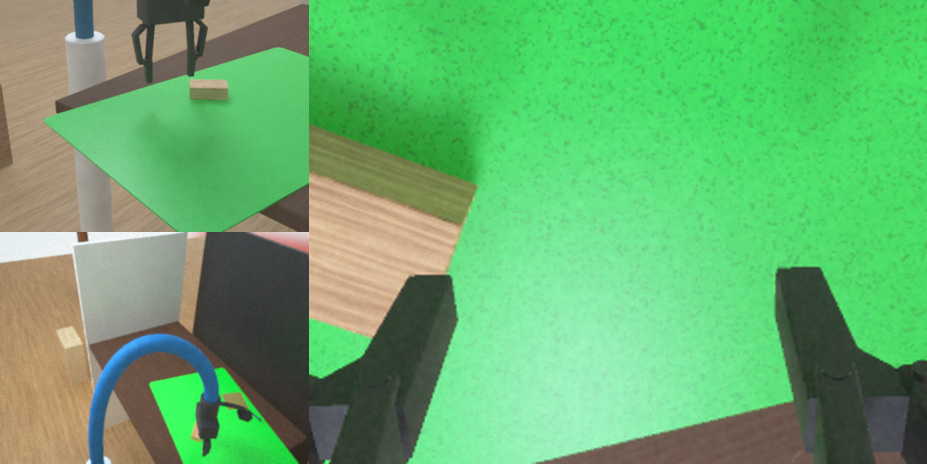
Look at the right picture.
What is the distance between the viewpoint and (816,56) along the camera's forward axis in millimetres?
207

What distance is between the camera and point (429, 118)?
0.218 meters

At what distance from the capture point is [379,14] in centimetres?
20.6

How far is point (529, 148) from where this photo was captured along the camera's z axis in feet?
0.725

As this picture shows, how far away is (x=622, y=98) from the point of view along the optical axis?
0.702 feet

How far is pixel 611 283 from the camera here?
23.9 centimetres

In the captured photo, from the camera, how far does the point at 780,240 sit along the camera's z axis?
0.758 feet

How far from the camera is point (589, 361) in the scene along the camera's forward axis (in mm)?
251

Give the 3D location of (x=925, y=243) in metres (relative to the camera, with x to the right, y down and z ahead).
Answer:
(0.081, 0.003, 0.230)

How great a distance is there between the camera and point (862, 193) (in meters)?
0.224
